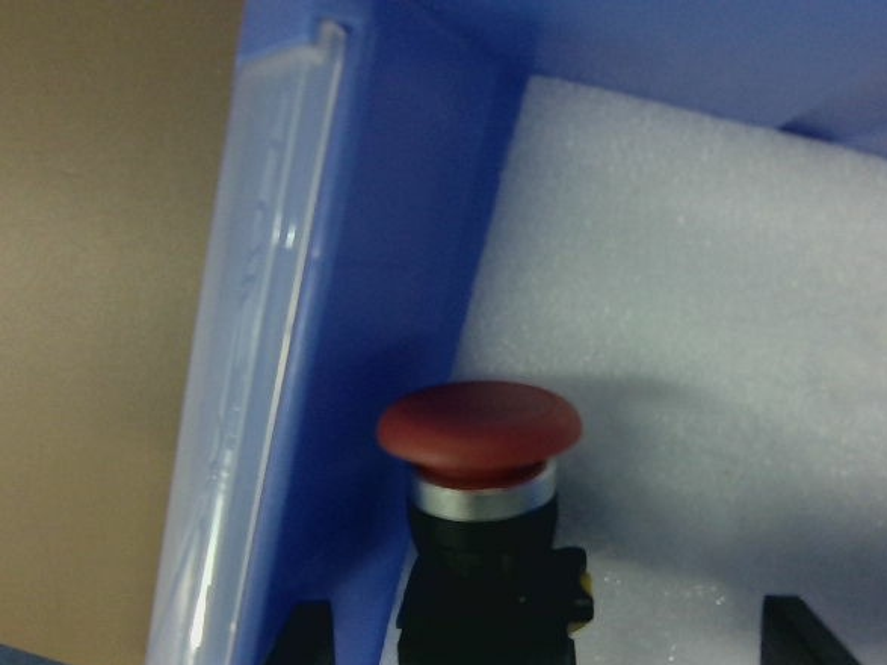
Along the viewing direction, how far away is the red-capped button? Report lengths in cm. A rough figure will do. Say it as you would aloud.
Twelve centimetres
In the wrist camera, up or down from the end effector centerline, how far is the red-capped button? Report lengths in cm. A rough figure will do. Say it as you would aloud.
Up by five centimetres
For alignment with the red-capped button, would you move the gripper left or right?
Left
